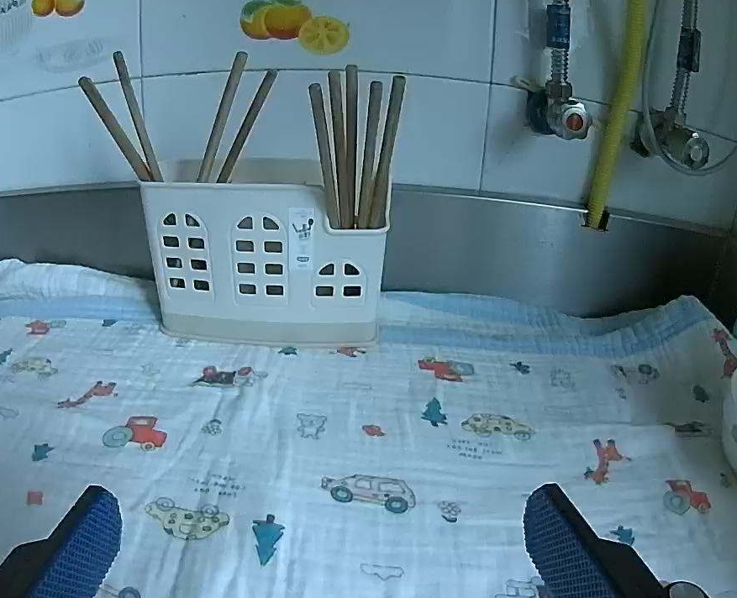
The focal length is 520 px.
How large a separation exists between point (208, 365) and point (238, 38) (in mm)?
299

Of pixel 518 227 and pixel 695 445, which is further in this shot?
pixel 518 227

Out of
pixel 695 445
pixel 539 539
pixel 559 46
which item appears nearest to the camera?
pixel 539 539

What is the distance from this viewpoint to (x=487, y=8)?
41.8cm

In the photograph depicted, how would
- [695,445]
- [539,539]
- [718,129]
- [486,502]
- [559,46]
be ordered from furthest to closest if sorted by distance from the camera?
[718,129] → [559,46] → [695,445] → [486,502] → [539,539]

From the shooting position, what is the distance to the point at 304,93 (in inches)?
17.86

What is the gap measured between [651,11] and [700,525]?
1.456ft

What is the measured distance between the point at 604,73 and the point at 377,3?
0.227 m

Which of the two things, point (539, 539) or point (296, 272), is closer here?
point (539, 539)

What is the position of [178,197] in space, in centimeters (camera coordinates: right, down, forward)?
(-14.1, -7.9, 36.7)

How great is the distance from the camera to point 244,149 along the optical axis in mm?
476

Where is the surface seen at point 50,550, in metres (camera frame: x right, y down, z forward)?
(-0.056, 0.044, 0.071)

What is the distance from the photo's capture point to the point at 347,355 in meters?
0.424

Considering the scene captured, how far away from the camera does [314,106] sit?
0.936 ft

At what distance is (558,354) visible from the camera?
449mm

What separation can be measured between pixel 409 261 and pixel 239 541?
32.4 centimetres

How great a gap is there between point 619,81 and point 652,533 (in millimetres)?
393

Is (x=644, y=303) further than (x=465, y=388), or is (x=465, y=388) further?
(x=644, y=303)

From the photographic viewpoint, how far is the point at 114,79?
1.425ft

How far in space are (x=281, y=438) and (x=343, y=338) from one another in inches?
5.06

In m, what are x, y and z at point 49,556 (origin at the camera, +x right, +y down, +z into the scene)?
(-0.055, 0.044, 0.069)

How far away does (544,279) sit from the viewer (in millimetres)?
511

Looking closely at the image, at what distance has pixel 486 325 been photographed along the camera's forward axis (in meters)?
0.490
